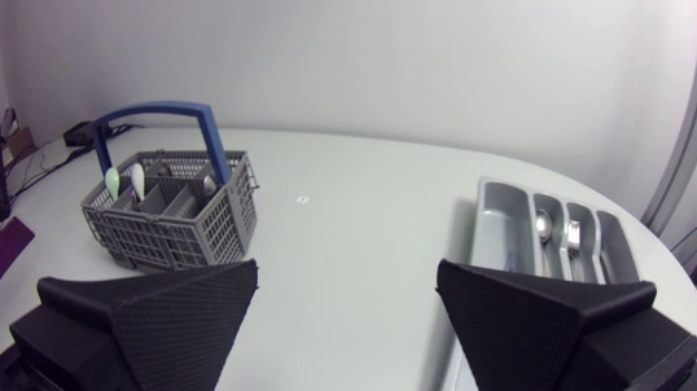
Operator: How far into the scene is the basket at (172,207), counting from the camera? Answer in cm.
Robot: It's about 30.2 centimeters away.
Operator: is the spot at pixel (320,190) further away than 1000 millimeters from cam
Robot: No
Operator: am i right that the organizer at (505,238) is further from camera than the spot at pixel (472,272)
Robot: Yes
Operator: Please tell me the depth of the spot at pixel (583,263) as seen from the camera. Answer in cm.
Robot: The camera is 33.8 centimeters from the spot at pixel (583,263).
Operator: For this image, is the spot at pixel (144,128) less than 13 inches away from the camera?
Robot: No
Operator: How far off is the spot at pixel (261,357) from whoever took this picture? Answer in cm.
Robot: That's 26.2 centimeters.
